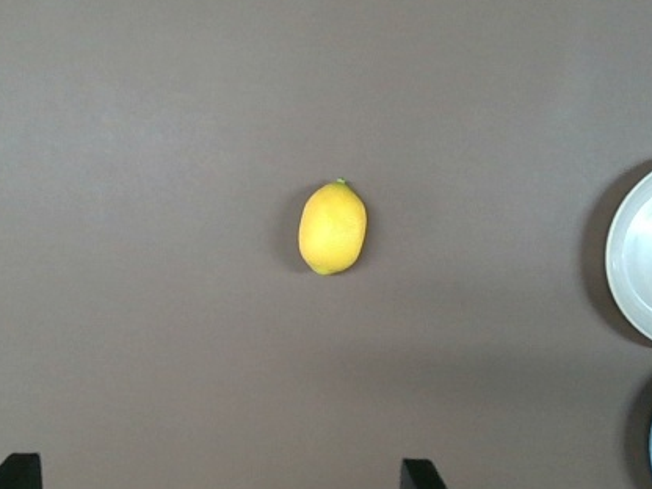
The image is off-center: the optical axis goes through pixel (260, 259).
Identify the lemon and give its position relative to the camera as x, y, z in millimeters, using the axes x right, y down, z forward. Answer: [68, -36, 559]
